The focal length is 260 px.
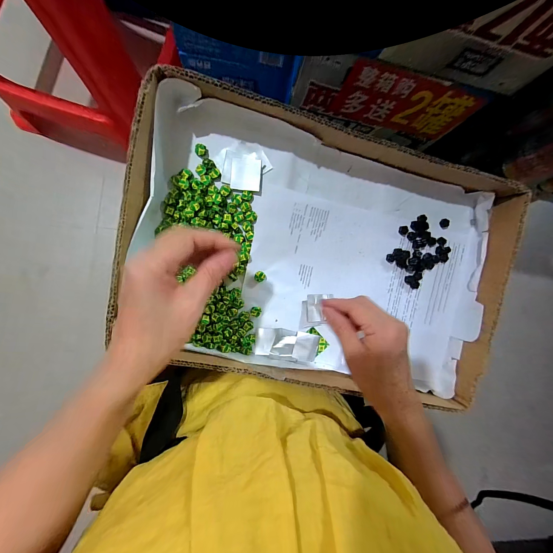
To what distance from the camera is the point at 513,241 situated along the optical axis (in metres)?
0.312

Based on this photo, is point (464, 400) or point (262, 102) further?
point (464, 400)

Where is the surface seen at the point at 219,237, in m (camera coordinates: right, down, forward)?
(-0.046, -0.032, 0.209)

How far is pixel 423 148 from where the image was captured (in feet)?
1.582

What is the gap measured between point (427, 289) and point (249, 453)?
0.311 metres

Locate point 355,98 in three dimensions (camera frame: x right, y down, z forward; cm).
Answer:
(11.8, -26.5, 38.6)

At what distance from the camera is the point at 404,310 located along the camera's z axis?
35.6 cm

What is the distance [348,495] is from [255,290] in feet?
0.705

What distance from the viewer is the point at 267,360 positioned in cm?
33.2

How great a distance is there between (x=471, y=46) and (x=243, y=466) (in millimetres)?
470

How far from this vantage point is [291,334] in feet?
1.108

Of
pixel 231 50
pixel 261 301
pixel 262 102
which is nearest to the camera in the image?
pixel 262 102

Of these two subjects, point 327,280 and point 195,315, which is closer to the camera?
point 195,315

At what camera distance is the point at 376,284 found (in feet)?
1.125

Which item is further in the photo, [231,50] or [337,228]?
[231,50]

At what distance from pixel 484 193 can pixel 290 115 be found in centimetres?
27.0

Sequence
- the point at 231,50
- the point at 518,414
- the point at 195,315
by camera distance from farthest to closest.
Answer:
the point at 518,414, the point at 231,50, the point at 195,315

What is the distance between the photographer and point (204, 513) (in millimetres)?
131

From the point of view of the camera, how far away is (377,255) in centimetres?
34.2

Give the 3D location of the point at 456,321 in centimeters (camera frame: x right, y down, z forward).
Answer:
(24.4, 6.0, 35.1)

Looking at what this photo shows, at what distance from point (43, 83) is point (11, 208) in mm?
327

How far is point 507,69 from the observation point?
12.34 inches

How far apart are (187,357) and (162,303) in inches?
4.60
